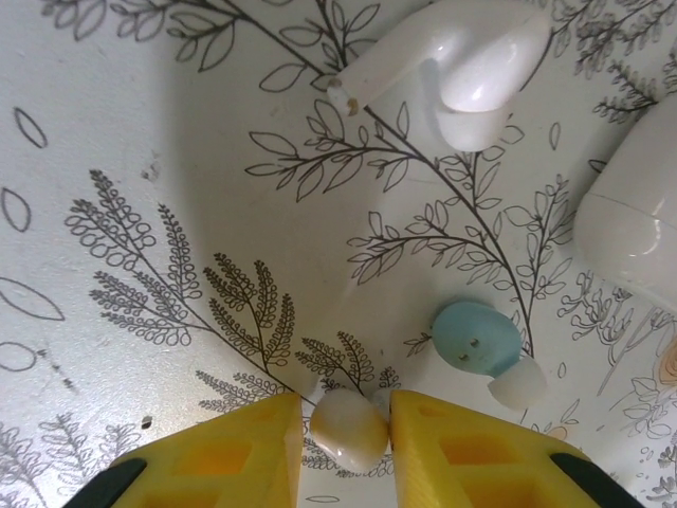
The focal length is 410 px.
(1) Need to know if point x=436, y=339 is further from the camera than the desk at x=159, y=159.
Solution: yep
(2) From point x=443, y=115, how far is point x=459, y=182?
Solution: 16 mm
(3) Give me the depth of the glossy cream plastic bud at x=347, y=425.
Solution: 87 mm
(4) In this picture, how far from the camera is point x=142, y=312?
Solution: 71 mm
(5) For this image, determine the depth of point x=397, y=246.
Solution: 84 mm
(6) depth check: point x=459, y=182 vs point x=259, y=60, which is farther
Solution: point x=459, y=182
